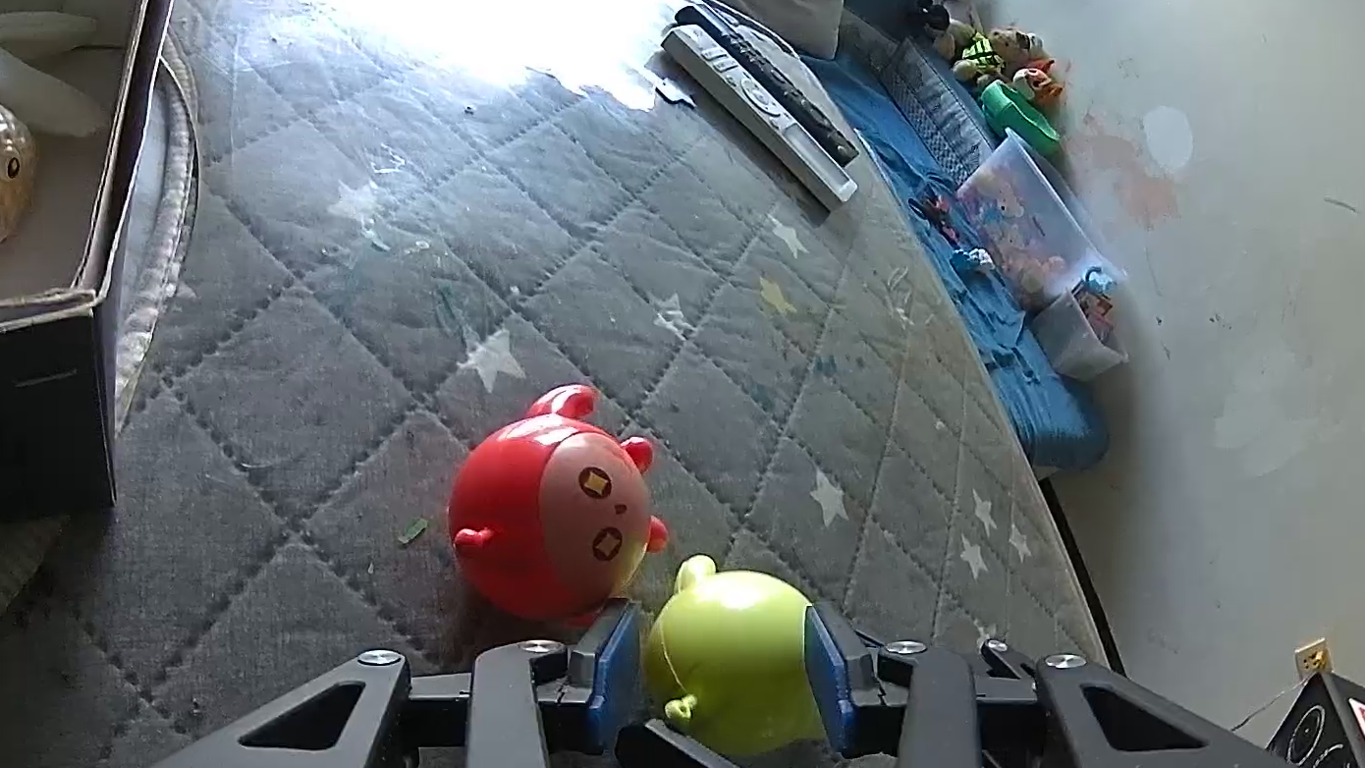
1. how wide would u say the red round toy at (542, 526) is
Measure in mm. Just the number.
46
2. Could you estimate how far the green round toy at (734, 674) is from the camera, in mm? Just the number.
156
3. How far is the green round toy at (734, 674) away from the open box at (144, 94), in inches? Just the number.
7.0
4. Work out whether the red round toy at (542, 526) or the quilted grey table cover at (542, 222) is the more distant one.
quilted grey table cover
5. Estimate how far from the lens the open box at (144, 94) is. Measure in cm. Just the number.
9.8
